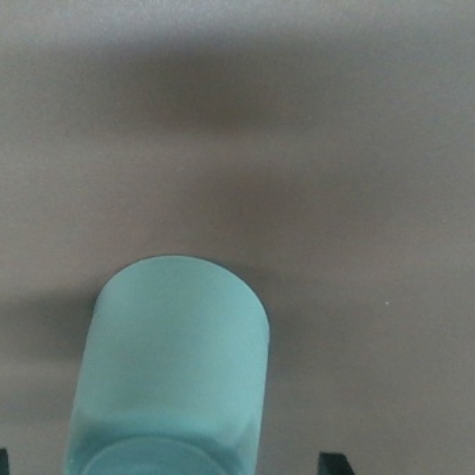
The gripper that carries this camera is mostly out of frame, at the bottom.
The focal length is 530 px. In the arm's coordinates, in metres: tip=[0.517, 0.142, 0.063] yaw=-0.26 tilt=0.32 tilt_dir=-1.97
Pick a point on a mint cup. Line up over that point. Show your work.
Mint cup: at (167, 401)
Going straight down, the gripper lands at: (169, 464)
Offset right in the picture ≈ 0.001 m
Offset up in the picture ≈ 0.028 m
Picture right, in the arm's axes = (cos(yaw), sin(yaw)) = (cos(-0.26), sin(-0.26)) = (0.966, -0.257)
Picture up, in the arm's axes = (-sin(yaw), cos(yaw)) = (0.257, 0.966)
Move = offset right * picture right + offset up * picture up = 0.001 * (0.966, -0.257) + 0.028 * (0.257, 0.966) = (0.008, 0.027) m
Target = tip + move = (0.517, 0.142) + (0.008, 0.027) = (0.525, 0.169) m
Distance to move = sqrt(0.008^2 + 0.027^2) = 0.028 m
Already lined up (within 0.02 m)? 0.028 >= 0.02, so no
